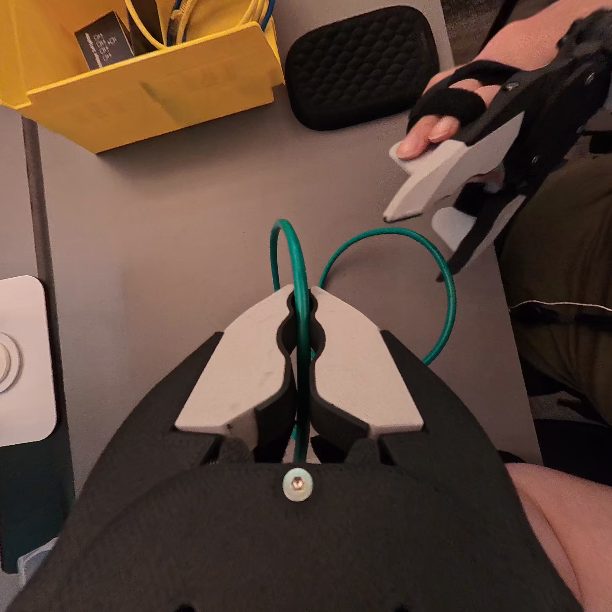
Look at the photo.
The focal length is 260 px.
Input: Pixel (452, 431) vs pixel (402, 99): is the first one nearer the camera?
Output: yes
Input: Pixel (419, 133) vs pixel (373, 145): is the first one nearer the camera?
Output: yes
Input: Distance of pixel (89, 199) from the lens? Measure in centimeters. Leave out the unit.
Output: 36
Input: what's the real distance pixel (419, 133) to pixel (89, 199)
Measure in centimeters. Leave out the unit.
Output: 42
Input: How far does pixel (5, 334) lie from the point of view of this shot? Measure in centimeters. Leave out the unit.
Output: 35
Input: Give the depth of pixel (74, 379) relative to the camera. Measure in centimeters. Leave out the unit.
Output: 35
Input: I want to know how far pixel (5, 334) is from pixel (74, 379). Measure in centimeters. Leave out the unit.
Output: 12
